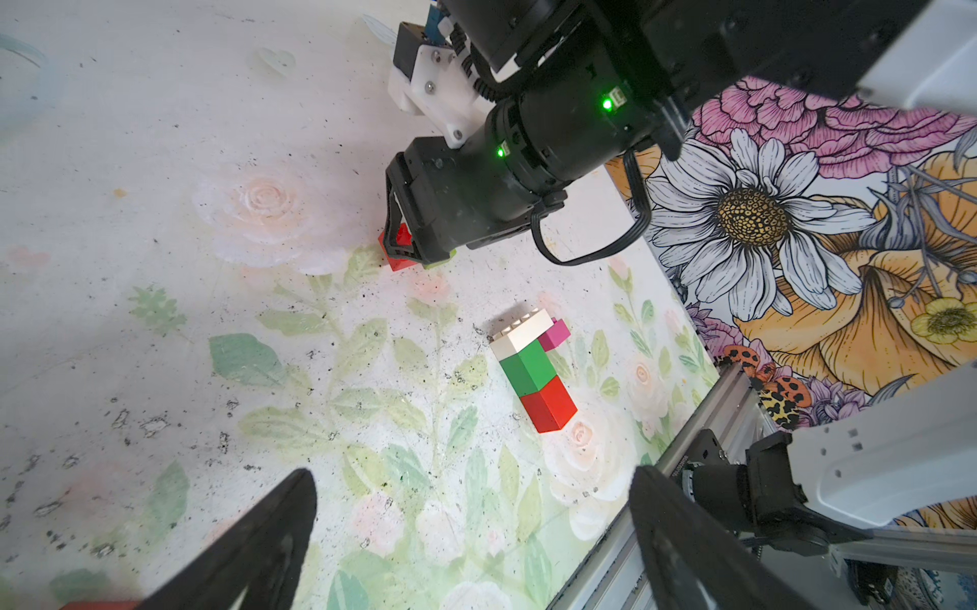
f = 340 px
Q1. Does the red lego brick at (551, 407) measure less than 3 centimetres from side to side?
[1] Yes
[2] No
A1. [2] No

